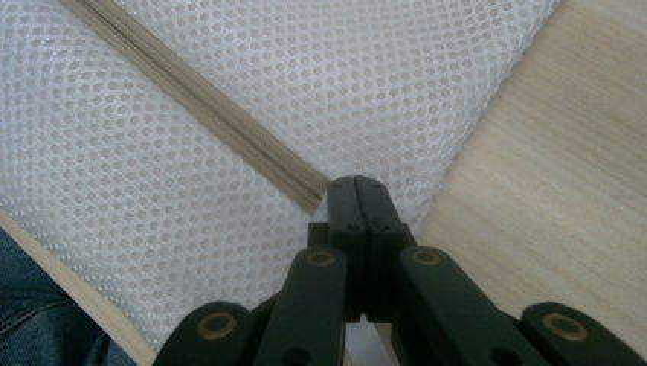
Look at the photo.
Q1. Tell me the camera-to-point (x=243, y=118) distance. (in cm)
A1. Estimated at 12.3 centimeters.

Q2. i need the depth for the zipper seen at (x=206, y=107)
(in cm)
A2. Roughly 12.6 centimeters.

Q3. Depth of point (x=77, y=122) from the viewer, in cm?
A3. Roughly 12.5 centimeters from the viewpoint.

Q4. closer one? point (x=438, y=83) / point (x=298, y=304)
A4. Point (x=298, y=304) is closest.

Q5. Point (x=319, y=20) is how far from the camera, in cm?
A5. That's 12.4 centimeters.

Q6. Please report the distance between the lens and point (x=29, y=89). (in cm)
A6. 12.8 centimeters or so.

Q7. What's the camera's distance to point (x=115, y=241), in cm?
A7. That's 11.9 centimeters.

